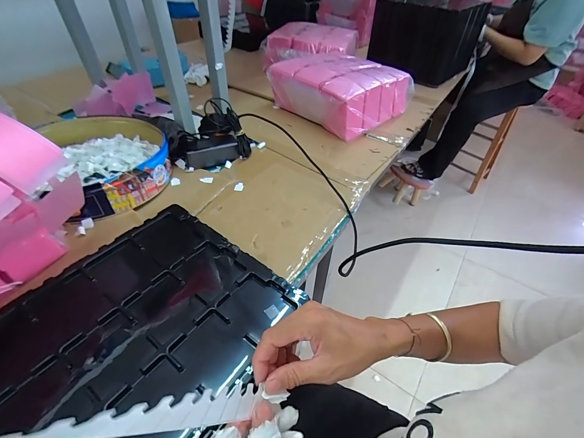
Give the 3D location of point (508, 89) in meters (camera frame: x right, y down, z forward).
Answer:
(1.030, -0.618, 1.368)

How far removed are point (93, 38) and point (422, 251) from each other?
1.538m

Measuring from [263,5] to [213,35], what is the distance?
1272 millimetres

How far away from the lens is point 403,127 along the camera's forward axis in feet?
2.893

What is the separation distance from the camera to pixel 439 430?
25.0cm

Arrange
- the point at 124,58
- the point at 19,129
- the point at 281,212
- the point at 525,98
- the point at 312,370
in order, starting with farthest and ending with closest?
1. the point at 525,98
2. the point at 124,58
3. the point at 281,212
4. the point at 19,129
5. the point at 312,370

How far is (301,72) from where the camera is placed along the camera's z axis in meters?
0.814

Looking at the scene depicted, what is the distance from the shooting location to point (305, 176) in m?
0.702

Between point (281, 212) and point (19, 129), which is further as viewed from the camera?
point (281, 212)

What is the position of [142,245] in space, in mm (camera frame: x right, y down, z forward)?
(-255, 45, 512)

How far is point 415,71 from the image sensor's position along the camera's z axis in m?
1.223

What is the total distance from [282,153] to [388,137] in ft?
1.068

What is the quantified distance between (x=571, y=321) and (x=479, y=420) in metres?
0.147

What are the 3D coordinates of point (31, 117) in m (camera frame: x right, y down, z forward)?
(-0.744, -0.291, 0.874)

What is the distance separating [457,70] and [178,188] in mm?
1283

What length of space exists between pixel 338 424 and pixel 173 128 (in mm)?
648

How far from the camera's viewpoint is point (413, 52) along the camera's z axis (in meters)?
1.144

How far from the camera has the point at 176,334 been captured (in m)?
0.414

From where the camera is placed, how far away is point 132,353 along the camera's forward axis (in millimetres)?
395

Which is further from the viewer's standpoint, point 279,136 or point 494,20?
point 494,20

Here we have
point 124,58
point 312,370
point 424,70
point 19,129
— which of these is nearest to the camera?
point 312,370

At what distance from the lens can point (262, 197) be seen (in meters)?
0.643
